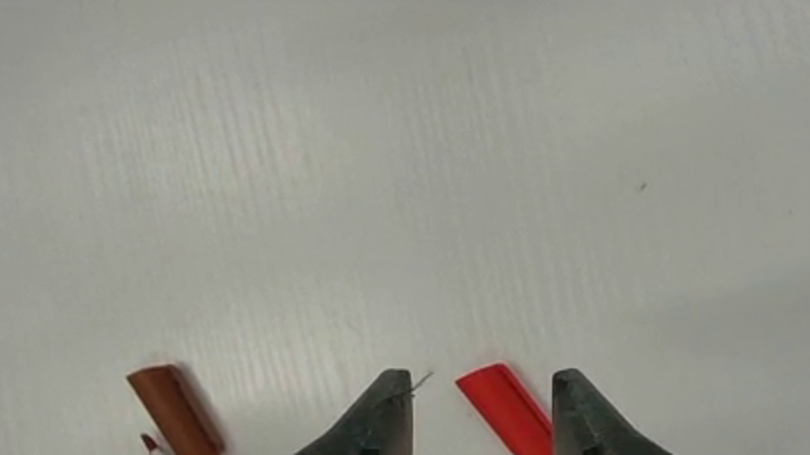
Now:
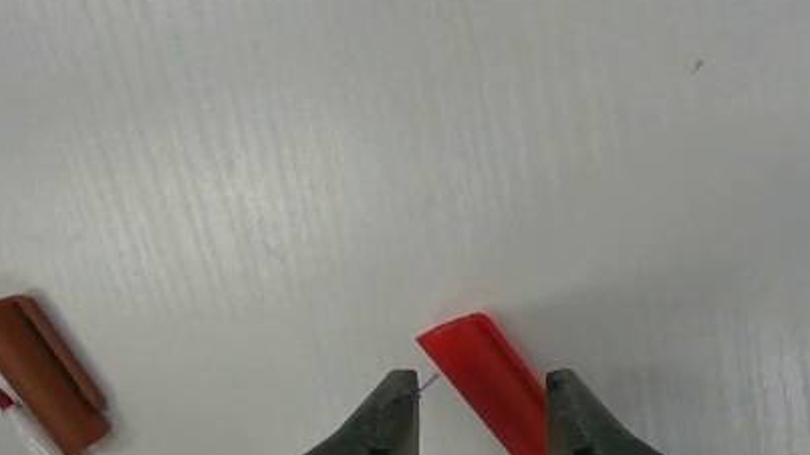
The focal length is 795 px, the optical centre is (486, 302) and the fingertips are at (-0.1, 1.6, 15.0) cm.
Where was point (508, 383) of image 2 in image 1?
[522, 414]
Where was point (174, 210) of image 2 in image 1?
[284, 301]
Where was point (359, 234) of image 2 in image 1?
[414, 311]
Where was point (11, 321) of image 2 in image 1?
[164, 383]
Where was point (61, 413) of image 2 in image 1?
[195, 450]
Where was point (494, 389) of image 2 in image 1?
[512, 418]
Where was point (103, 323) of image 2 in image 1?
[228, 384]
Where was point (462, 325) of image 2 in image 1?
[487, 372]
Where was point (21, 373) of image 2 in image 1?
[168, 421]
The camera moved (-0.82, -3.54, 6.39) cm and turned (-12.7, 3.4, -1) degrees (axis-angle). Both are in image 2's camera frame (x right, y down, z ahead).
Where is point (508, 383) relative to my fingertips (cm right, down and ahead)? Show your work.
In image 1: (522, 414)
Lens distortion: small
Corrected for the turn = (522, 414) rotated by (12.7, -3.4, 1) degrees = (474, 237)
Disparity in y = 237 - 383 = -146 px
Pixels from centre = 237 - 302 = -65 px
Depth = (focal length * move down - pixels from centre * move ahead) / disparity = (795 * (-3.54) - (-65) * 6.39) / (-146) = (-2814.3 - (-415.35)) / (-146) = -2398.95 / (-146) = 16.4 cm
Right of the camera = (x - centre x) * depth / focal length = (508 - 486) * 16.4 / 795 = 0.5 cm
Down from the camera = (y - centre y) * depth / focal length = (383 - 302) * 16.4 / 795 = 1.7 cm
From the fingertips = (right, down, depth) - fingertips = (0.5, 1.7, 16.4) - (-0.1, 1.6, 15.0) = (0.6, 0.1, 1.4) cm
Would the fingertips close on that exact spot? maybe
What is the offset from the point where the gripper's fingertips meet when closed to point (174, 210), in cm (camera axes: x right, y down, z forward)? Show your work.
In image 1: (284, 301)
Lens distortion: small
Corrected for the turn = (284, 301) rotated by (12.7, -3.4, 1) degrees = (228, 116)
Disparity in y = 116 - 210 = -94 px
Pixels from centre = 116 - 302 = -186 px
Depth = (focal length * move down - pixels from centre * move ahead) / disparity = (795 * (-3.54) - (-186) * 6.39) / (-94) = (-2814.3 - (-1188.54)) / (-94) = -1625.76 / (-94) = 17.3 cm
Right of the camera = (x - centre x) * depth / focal length = (174 - 486) * 17.3 / 795 = -6.8 cm
Down from the camera = (y - centre y) * depth / focal length = (210 - 302) * 17.3 / 795 = -2.0 cm
From the fingertips = (right, down, depth) - fingertips = (-6.8, -2.0, 17.3) - (-0.1, 1.6, 15.0) = (-6.7, -3.6, 2.3) cm
Would the fingertips close on that exact spot? no
